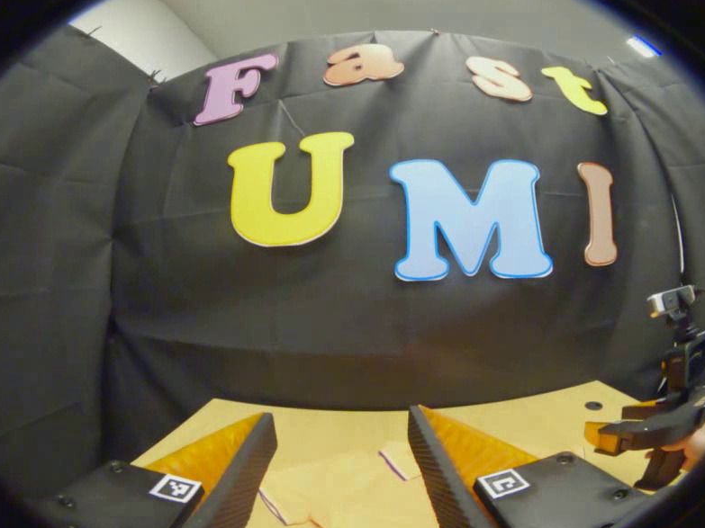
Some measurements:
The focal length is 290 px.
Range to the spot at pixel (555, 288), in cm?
61.9 cm from the camera.
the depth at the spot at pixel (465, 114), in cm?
That's 66.9 cm.
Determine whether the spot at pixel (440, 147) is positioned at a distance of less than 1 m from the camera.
yes
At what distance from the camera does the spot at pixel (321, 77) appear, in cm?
75.0 cm from the camera.
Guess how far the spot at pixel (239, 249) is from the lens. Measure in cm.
It's about 69.9 cm away.
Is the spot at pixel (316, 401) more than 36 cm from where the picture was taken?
yes
